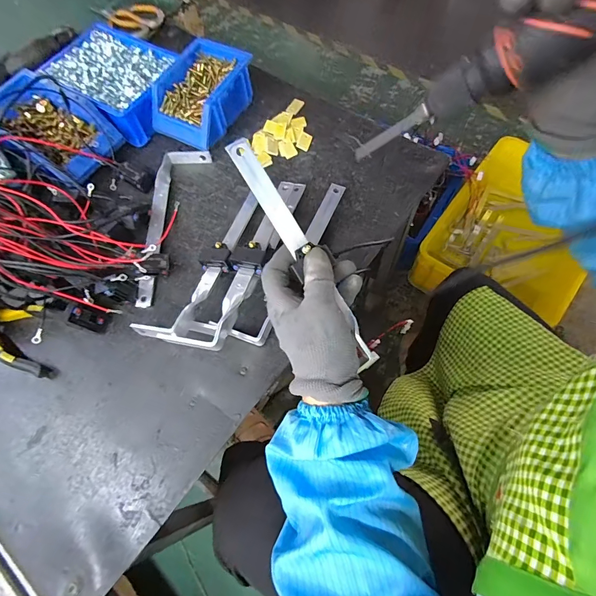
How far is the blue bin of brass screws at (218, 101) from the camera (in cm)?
54.0
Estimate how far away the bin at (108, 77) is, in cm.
57.4
